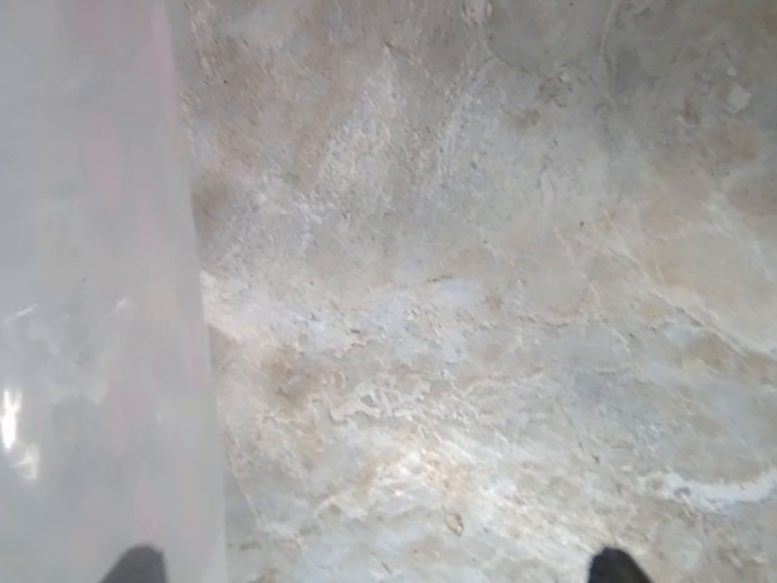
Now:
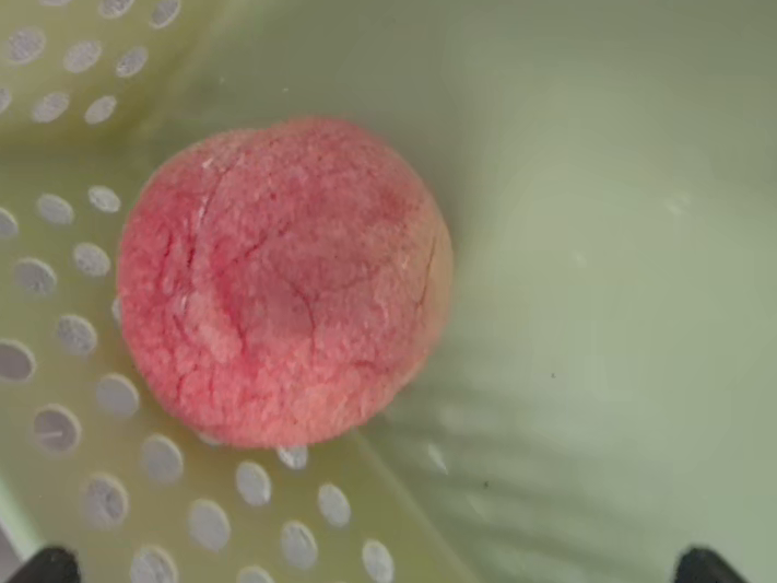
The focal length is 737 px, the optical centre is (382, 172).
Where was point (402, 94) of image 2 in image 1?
out of view
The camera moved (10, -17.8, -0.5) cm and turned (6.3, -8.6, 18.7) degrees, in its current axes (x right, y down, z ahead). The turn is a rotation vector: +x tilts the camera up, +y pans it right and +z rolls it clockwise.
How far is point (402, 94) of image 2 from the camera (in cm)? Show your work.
In image 1: out of view, so can't triangulate
Estimated depth ~ 18.3 cm
